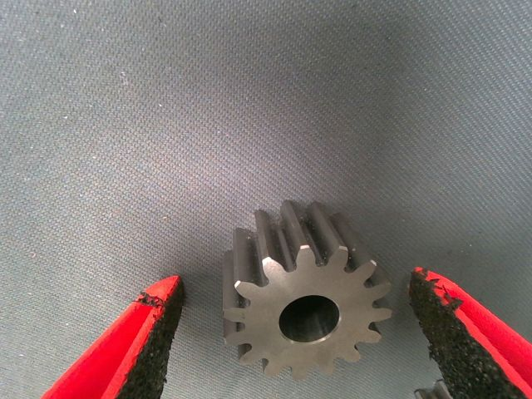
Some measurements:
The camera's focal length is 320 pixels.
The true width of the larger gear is 1.6 in.
